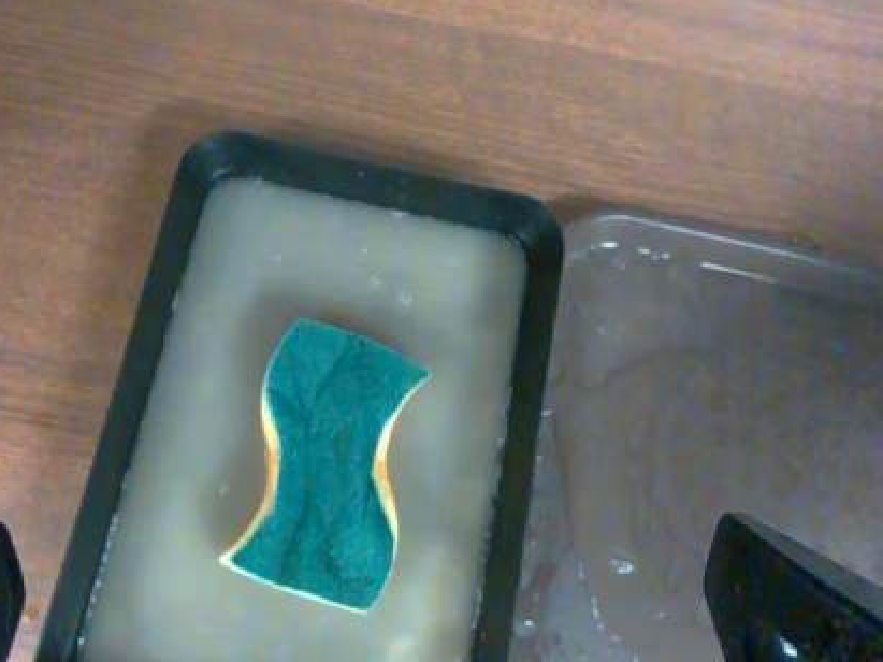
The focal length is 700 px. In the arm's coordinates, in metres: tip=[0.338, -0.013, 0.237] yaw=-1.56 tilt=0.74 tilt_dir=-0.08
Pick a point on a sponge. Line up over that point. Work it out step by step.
Sponge: at (327, 463)
Spot straight below the gripper: (325, 527)
Gap right in the picture ≈ 0.000 m
Gap up in the picture ≈ 0.027 m
Picture right, in the arm's axes = (cos(yaw), sin(yaw)) = (cos(-1.56), sin(-1.56)) = (0.011, -1.000)
Picture up, in the arm's axes = (-sin(yaw), cos(yaw)) = (1.000, 0.011)
Move = gap right × picture right + gap up × picture up = 0.000 × (0.011, -1.000) + 0.027 × (1.000, 0.011) = (0.027, 0.000) m
Goal = tip + move = (0.338, -0.013) + (0.027, 0.000) = (0.365, -0.013) m
Length of the move = √(0.027² + 0.000²) = 0.027 m
Already lined up (within 0.02 m)? 0.027 ≥ 0.02, so no
